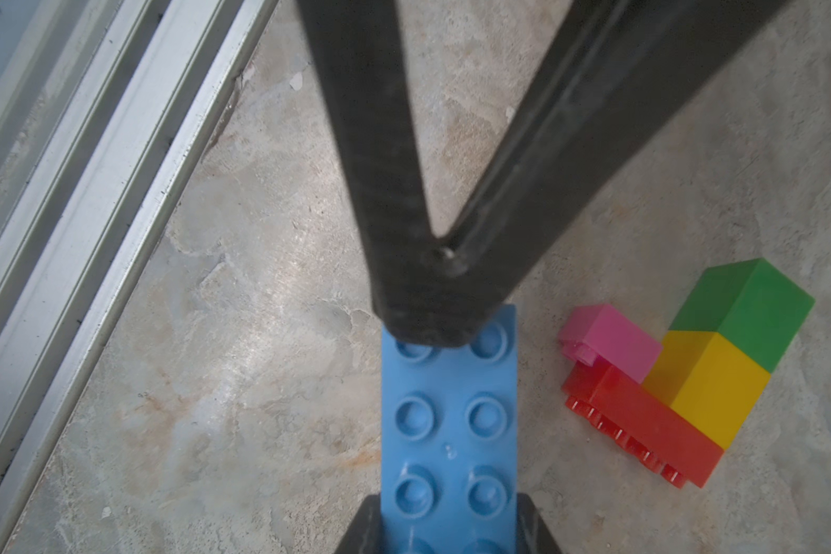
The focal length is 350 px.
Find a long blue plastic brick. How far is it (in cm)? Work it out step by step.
Location: (448, 438)
Edges: (382, 451), (517, 452)
Size in the image = √((517 − 382)² + (452 − 451)²) = 135 px
Physical size ≈ 3.3 cm
Distance = focal length × physical size ÷ size in the image = 350 × 3.3 ÷ 135 = 8.6 cm
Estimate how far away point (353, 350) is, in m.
0.182
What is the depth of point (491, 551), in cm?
8.0
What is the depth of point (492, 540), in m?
0.083
